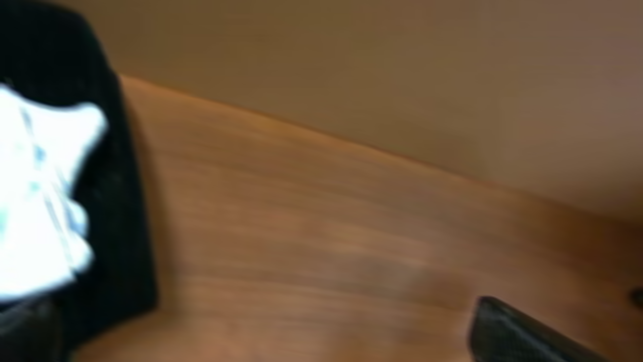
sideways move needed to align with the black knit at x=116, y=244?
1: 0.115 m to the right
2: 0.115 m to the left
2: 0.115 m to the left
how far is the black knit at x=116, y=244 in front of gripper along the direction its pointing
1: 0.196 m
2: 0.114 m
1: 0.196 m
